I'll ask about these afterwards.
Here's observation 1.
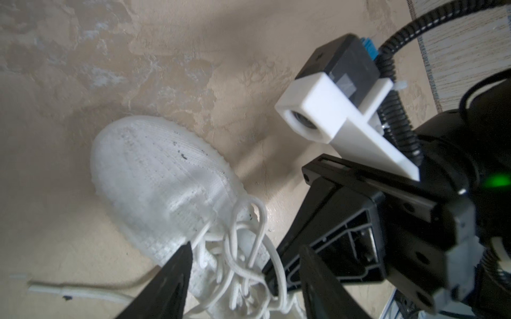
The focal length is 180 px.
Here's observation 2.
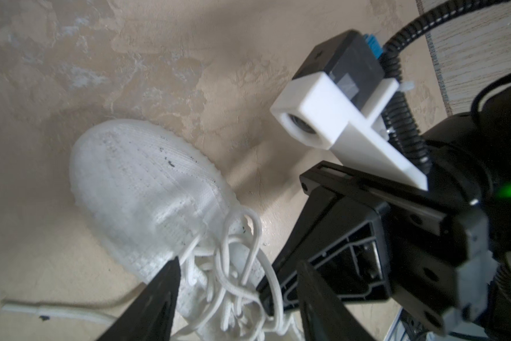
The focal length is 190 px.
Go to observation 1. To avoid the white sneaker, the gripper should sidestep right.
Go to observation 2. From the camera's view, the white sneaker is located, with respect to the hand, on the left.
